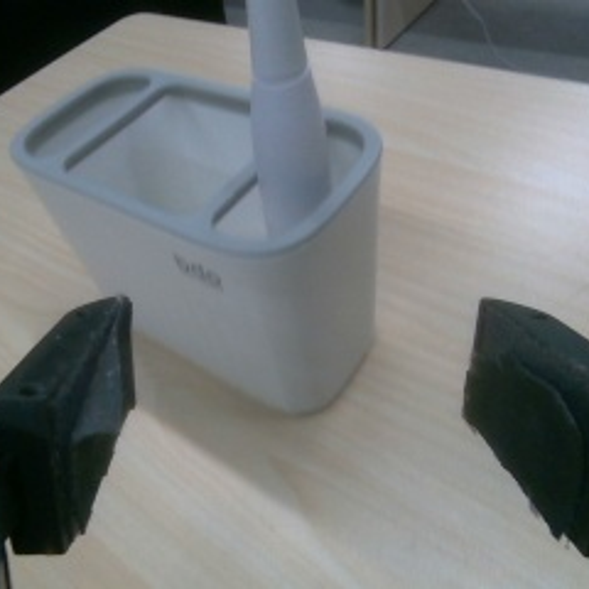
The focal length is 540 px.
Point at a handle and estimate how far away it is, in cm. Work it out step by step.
Pixel: (288, 136)
Endpoints: (252, 119), (321, 113)
Size in pixels = √((321 - 252)² + (119 - 113)²) = 69 px
Actual size ≈ 2.1 cm
Depth = focal length · actual size / size in pixels = 540 · 2.1 / 69 = 16.4 cm
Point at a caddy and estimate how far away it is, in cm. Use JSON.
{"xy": [224, 283], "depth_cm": 18.0}
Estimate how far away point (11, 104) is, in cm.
49.8
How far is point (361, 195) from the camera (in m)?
0.173
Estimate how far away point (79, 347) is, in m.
0.079
